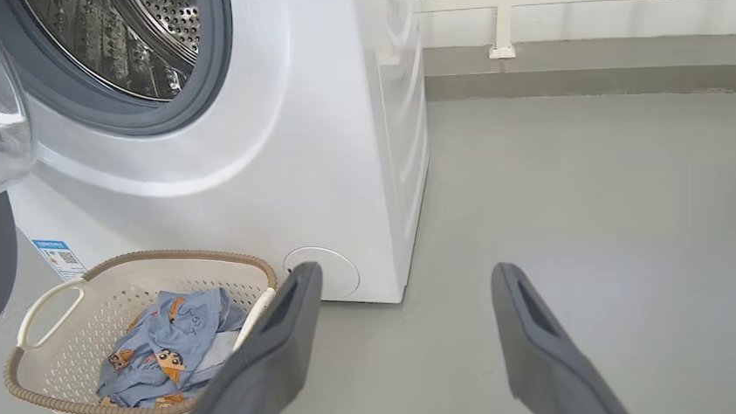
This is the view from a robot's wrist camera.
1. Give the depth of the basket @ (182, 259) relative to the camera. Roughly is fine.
59 cm
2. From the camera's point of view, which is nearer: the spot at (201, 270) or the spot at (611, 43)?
the spot at (201, 270)
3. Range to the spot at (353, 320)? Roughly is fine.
62 cm
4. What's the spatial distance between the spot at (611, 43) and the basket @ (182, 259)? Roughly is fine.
123 cm
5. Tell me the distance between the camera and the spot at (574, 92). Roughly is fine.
111 cm
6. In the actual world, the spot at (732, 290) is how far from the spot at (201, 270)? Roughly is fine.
71 cm
